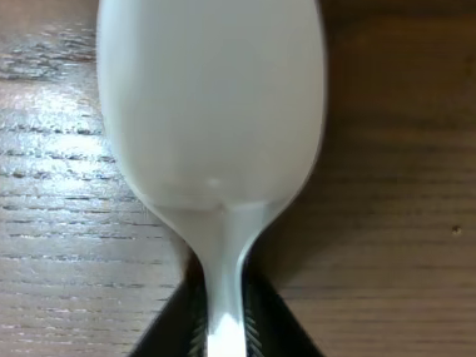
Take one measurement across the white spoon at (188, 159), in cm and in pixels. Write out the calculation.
Real span ≈ 3.5 cm
Edge pixels: (118, 159), (315, 159)
Apparent span = 315 - 118 = 197 px
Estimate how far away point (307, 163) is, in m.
0.074
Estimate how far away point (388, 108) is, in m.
0.071
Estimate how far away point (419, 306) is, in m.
0.098
